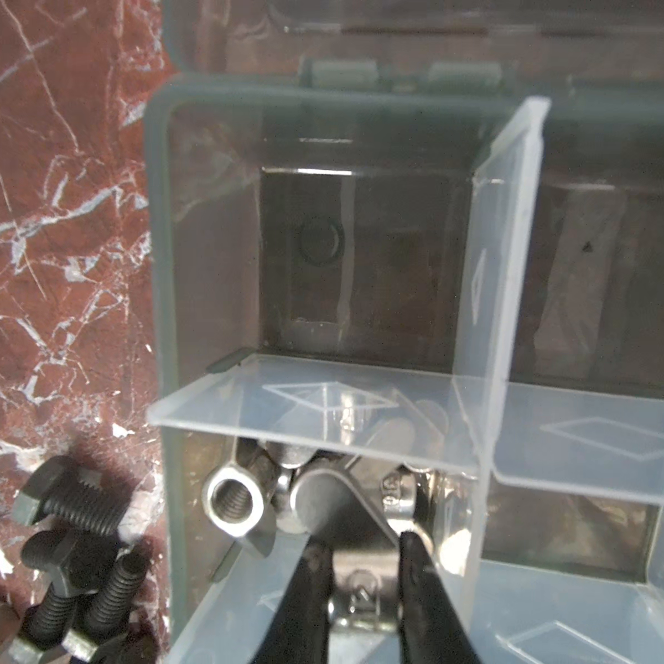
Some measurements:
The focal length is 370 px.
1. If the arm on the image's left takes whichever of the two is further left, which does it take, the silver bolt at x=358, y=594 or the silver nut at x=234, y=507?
the silver nut
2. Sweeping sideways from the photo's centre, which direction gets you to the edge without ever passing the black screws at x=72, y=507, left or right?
right
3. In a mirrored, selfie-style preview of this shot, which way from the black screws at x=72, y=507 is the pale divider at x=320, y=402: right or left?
left
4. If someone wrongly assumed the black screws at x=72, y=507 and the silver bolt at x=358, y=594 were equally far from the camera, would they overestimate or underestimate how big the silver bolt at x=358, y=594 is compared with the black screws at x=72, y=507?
overestimate
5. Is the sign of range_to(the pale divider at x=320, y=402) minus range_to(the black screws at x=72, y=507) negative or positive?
negative
